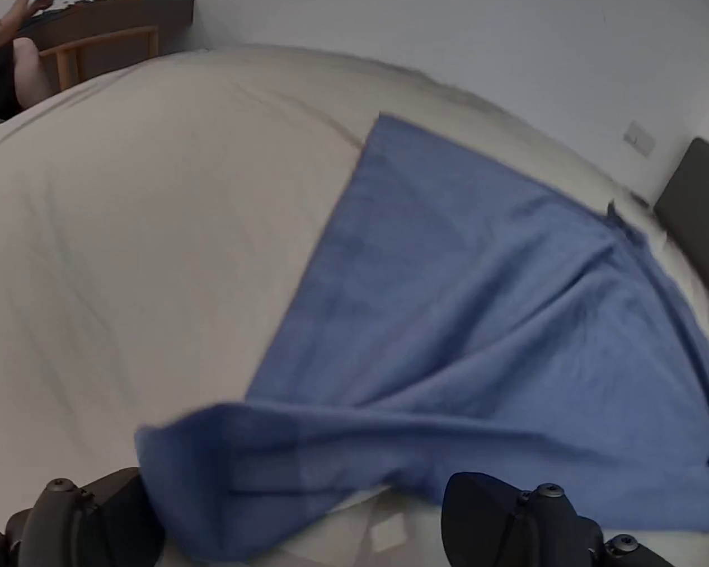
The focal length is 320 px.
Looking through the camera, the surface at (409, 341) is about 15.5 cm away.
Between the surface at (364, 172) and the surface at (72, 373), the one lying at greater depth is the surface at (364, 172).
Weighing the surface at (436, 366) against the surface at (280, 523) for camera distance, the nearer is the surface at (280, 523).
The surface at (194, 408) appears at a camera distance of 10.6 cm.
